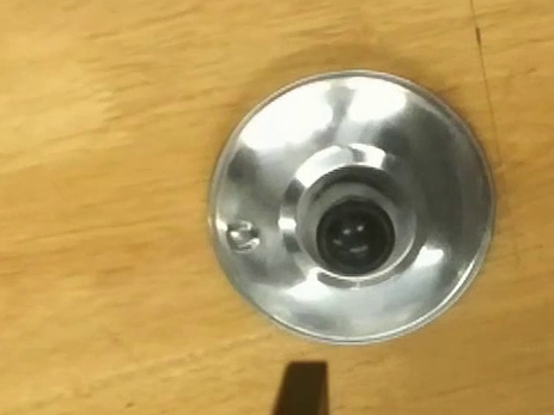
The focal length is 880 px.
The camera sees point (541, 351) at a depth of 0.315 m.
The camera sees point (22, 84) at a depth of 0.294 m.
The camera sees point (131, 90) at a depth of 0.293 m.
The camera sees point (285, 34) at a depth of 0.286 m.
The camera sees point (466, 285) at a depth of 0.298 m.
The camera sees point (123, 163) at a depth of 0.300 m.
